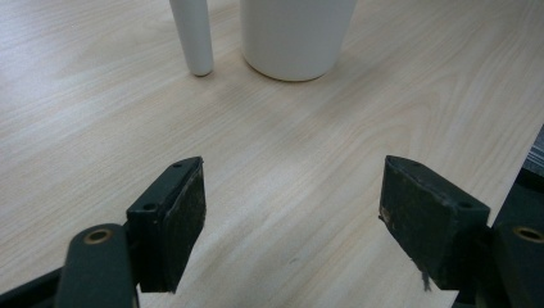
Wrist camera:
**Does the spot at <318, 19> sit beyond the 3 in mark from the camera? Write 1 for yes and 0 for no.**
1

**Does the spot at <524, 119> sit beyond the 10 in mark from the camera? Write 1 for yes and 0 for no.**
0

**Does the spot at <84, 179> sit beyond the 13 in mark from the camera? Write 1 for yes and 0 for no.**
0

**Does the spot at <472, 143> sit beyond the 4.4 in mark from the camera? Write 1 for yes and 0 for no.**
1

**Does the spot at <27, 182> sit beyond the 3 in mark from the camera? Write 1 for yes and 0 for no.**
1

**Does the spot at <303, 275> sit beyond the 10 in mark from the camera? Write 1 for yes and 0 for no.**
0

